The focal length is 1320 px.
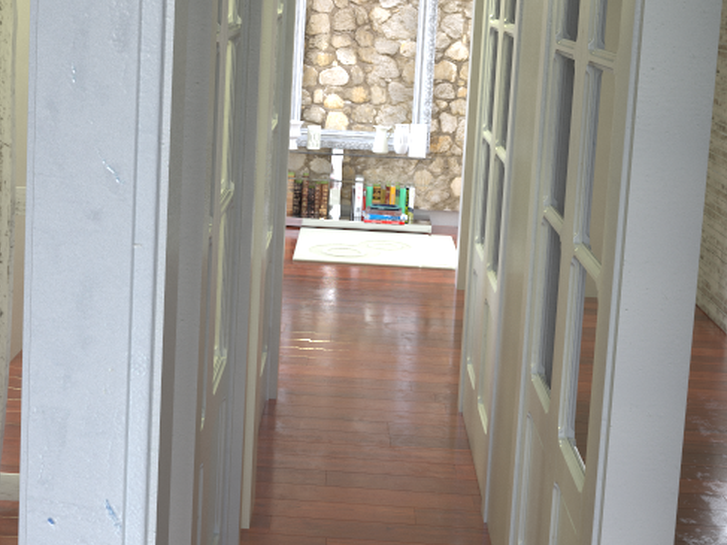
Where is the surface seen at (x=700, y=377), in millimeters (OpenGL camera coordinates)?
(1578, -482, -6332)

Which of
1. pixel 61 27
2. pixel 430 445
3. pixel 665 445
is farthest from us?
pixel 430 445

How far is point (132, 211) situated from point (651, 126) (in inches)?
55.5

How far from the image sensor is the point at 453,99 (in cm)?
958

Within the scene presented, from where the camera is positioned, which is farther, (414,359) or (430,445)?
(414,359)

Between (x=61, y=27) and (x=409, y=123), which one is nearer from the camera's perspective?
(x=61, y=27)

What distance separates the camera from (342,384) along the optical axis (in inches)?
231

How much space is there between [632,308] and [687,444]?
10.1ft

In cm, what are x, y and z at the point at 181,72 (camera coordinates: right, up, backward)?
(-18, 20, -129)

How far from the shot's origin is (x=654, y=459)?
2.54 metres

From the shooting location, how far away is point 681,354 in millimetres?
2492

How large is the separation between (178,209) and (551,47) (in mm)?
2313

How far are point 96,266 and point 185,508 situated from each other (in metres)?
1.41

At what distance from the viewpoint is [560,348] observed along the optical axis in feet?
10.3

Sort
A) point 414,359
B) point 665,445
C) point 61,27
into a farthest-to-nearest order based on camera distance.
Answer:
point 414,359 > point 665,445 > point 61,27

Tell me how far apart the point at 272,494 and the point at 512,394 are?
1.07 meters

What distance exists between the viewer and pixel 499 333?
4360mm

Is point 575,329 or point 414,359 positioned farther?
point 414,359

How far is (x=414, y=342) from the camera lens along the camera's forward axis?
6615 mm

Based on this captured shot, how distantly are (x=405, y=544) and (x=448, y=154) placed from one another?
5680 mm

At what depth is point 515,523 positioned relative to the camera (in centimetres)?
378

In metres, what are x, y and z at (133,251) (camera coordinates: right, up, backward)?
(-0.22, 0.02, -1.24)

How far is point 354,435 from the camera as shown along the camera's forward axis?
5247mm
